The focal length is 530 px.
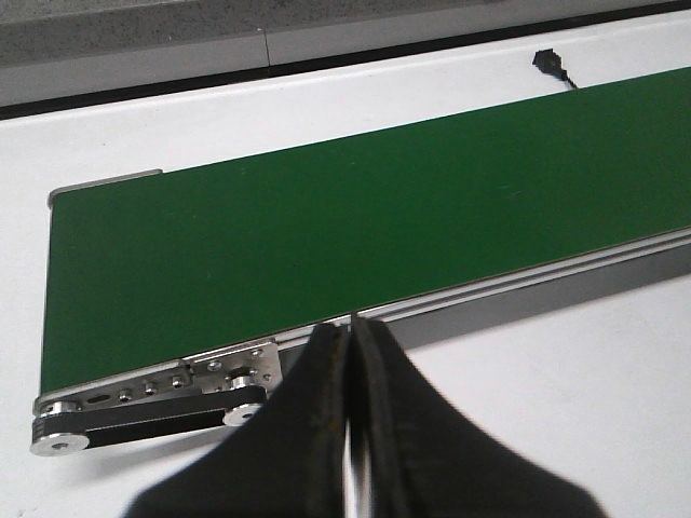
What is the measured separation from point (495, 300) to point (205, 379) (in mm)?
214

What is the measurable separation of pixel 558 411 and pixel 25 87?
54.3 cm

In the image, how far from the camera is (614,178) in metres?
0.389

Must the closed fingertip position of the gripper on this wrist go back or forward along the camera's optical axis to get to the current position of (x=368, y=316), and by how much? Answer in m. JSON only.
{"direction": "forward", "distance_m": 0.204}

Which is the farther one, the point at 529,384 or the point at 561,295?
the point at 561,295

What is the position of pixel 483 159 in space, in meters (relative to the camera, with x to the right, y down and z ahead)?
(0.102, -0.058, 0.399)

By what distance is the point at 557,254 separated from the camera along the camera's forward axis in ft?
1.131

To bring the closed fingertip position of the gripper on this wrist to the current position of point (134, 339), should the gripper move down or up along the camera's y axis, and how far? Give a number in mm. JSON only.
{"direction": "down", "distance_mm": 26}

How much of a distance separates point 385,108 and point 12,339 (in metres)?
0.380

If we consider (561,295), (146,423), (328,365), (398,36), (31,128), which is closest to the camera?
(328,365)

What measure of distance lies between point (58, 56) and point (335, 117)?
10.33 inches

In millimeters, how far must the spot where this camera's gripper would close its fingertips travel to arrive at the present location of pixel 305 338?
205

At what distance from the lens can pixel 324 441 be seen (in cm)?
6.8

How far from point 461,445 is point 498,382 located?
320mm

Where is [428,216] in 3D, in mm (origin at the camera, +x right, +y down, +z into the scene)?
(56, -14, 365)

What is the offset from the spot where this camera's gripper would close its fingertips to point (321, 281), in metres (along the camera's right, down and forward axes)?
(-0.015, -0.005, 0.217)

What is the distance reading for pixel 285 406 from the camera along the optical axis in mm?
78

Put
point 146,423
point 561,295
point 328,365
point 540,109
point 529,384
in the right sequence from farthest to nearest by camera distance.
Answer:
point 540,109 > point 561,295 > point 529,384 > point 146,423 > point 328,365

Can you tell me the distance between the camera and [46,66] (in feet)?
1.655

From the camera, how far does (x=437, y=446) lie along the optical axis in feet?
0.218

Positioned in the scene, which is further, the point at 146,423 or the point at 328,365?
the point at 146,423

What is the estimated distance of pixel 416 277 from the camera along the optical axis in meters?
0.333

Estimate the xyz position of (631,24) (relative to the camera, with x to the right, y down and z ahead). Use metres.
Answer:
(0.329, -0.246, 0.621)

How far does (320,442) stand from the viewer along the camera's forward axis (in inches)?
2.66

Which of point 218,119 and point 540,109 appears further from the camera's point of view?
point 218,119

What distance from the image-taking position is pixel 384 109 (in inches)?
21.28

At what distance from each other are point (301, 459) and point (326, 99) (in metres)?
0.515
